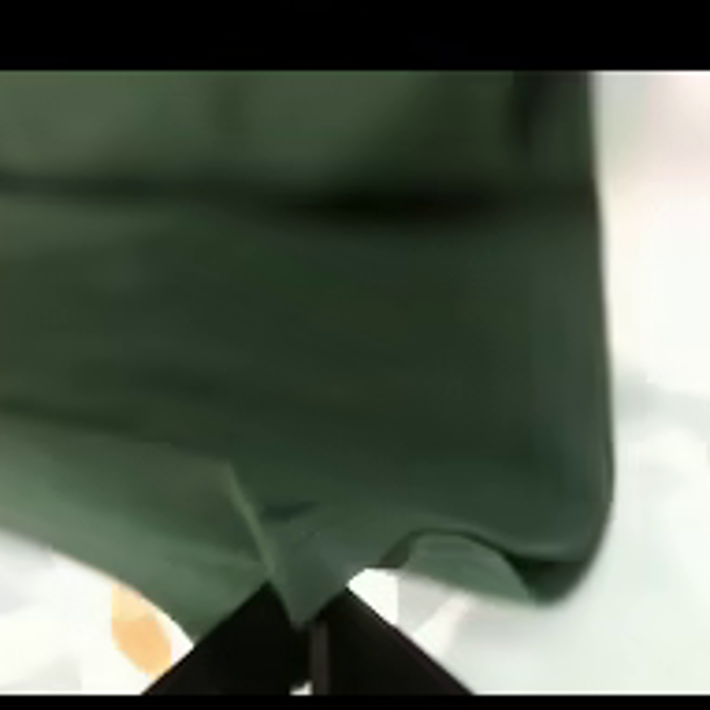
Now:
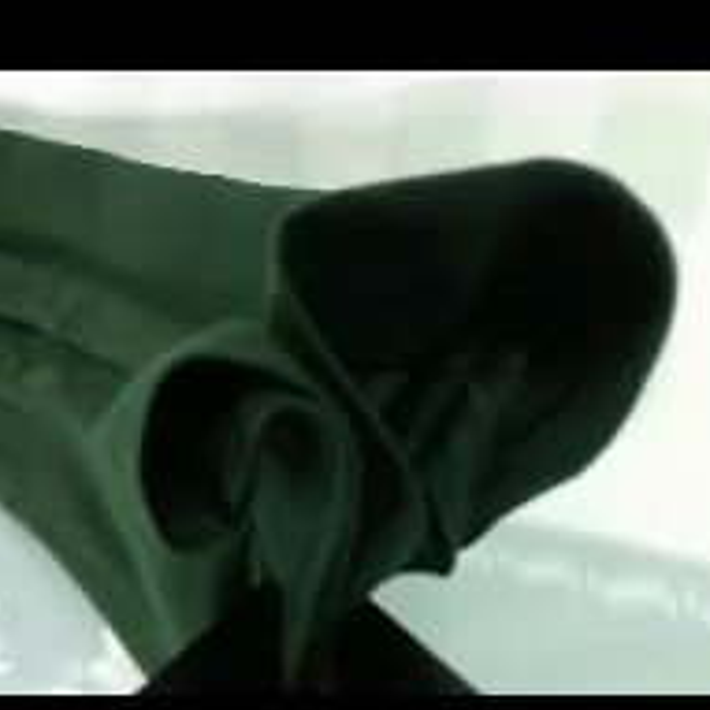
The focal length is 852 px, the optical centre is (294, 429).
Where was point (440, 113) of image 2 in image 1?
out of view
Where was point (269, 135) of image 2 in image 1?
out of view
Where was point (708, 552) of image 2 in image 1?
out of view
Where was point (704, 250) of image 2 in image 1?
out of view
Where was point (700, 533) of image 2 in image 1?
out of view
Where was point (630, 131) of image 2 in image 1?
out of view
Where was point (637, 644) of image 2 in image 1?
[655, 542]
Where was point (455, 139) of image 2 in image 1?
out of view
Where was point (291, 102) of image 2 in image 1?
out of view
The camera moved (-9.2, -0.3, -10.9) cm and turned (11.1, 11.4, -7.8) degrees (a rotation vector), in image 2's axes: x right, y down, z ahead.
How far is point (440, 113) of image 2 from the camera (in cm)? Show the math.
In image 1: out of view, so can't triangulate
Depth by eye ≈ 32.6 cm
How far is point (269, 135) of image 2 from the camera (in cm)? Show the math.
In image 1: out of view, so can't triangulate
Depth by eye ≈ 36.0 cm
